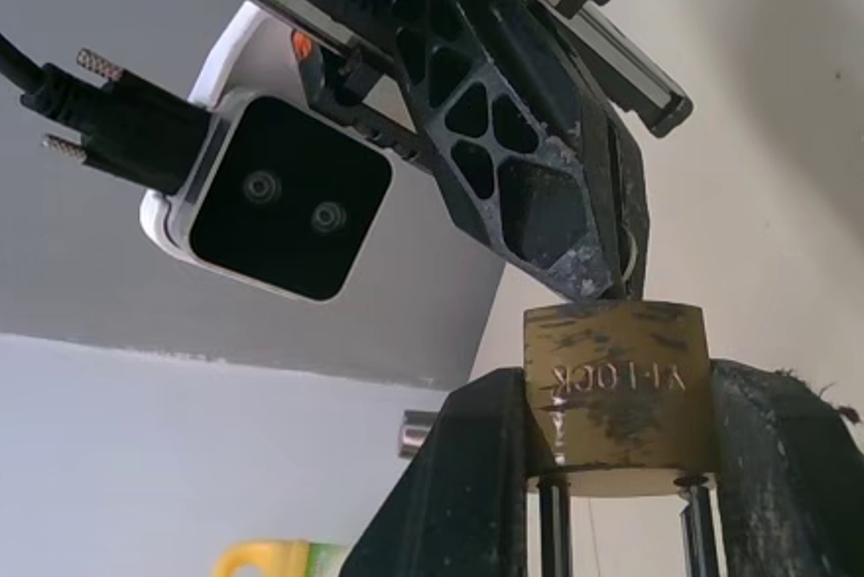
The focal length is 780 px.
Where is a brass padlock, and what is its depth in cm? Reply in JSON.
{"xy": [618, 394], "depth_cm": 9.2}
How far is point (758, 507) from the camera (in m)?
0.077
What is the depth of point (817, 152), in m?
0.245
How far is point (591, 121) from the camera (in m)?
0.110
